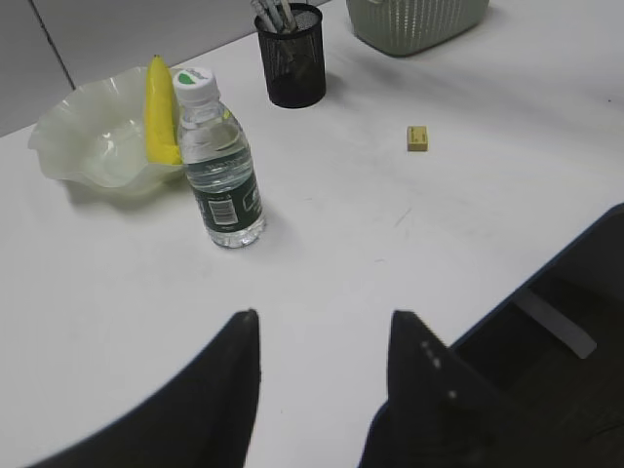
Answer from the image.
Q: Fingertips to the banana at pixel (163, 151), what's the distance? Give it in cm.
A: 43.6 cm
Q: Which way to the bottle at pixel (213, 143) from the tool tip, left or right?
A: Left
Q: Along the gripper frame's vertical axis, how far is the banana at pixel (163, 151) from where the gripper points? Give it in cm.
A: 4.4 cm down
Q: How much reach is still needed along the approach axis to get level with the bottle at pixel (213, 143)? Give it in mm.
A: 276 mm
